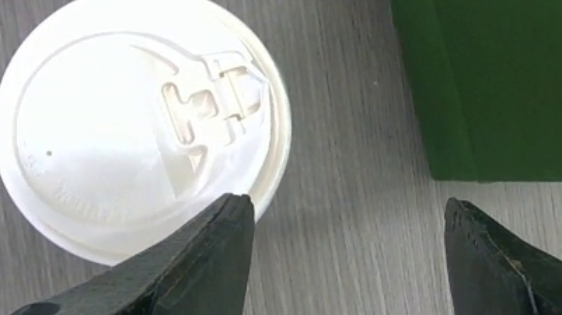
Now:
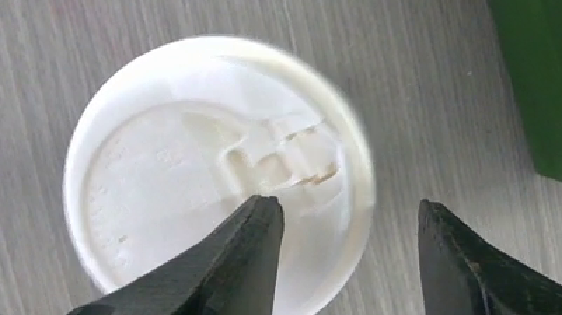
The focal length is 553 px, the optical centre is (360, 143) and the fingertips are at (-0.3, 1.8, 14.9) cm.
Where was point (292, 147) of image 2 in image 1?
[223, 84]
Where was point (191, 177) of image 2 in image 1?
[126, 103]
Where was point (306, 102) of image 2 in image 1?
[240, 44]
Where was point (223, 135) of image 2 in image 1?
[161, 68]
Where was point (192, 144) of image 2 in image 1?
[131, 74]
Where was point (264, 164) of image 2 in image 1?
[196, 99]
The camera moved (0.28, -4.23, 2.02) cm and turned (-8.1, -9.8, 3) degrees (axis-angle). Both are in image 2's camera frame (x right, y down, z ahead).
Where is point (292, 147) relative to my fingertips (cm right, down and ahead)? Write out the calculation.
Match in image 1: (223, 84)
Lens distortion: small
Corrected for the turn = (223, 84) rotated by (8.1, 9.8, -3) degrees = (313, 11)
Shift in y = 11 − 147 = -136 px
Pixels from centre = 11 − 143 = -132 px
Depth = (focal length × move down − pixels from centre × move ahead) ÷ shift = (553 × (-4.23) − (-132) × 2.02) ÷ (-136) = (-2339.19 − (-266.64)) ÷ (-136) = -2072.55 ÷ (-136) = 15.2 cm
Right of the camera = (x − centre x) × depth ÷ focal length = (292 − 360) × 15.2 ÷ 553 = -1.9 cm
Down from the camera = (y − centre y) × depth ÷ focal length = (147 − 143) × 15.2 ÷ 553 = 0.1 cm
Offset = (right, down, depth) − fingertips = (-1.9, 0.1, 15.2) − (-0.3, 1.8, 14.9) = (-1.6, -1.7, 0.3) cm
Is that point where the fingertips would close? maybe
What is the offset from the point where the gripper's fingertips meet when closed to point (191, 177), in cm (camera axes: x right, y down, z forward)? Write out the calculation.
Match in image 1: (126, 103)
Lens distortion: small
Corrected for the turn = (126, 103) rotated by (8.1, 9.8, -3) degrees = (224, 37)
Shift in y = 37 − 177 = -140 px
Pixels from centre = 37 − 143 = -106 px
Depth = (focal length × move down − pixels from centre × move ahead) ÷ shift = (553 × (-4.23) − (-106) × 2.02) ÷ (-140) = (-2339.19 − (-214.12)) ÷ (-140) = -2125.07 ÷ (-140) = 15.2 cm
Right of the camera = (x − centre x) × depth ÷ focal length = (191 − 360) × 15.2 ÷ 553 = -4.6 cm
Down from the camera = (y − centre y) × depth ÷ focal length = (177 − 143) × 15.2 ÷ 553 = 0.9 cm
Offset = (right, down, depth) − fingertips = (-4.6, 0.9, 15.2) − (-0.3, 1.8, 14.9) = (-4.3, -0.9, 0.3) cm
Is that point where the fingertips would close? maybe
